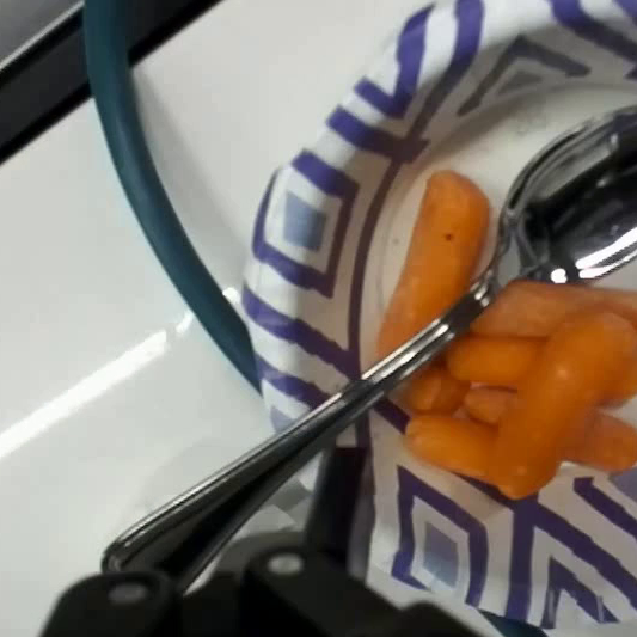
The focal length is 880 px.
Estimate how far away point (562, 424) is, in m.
0.207
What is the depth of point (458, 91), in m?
0.180
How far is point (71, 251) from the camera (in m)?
0.215
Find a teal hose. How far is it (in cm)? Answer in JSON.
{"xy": [104, 26], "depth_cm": 19.4}
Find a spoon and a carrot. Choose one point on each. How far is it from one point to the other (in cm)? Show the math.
Spoon: pixel (604, 188), depth ~ 20.4 cm
Carrot: pixel (593, 343), depth ~ 20.2 cm
Difference across the image ~ 3.6 cm
Depth difference = 20.4 - 20.2 = 0.2 cm
Total distance = sqrt(difference across the image**2 + depth difference**2) = sqrt(3.6**2 + 0.2**2) = 3.6 cm
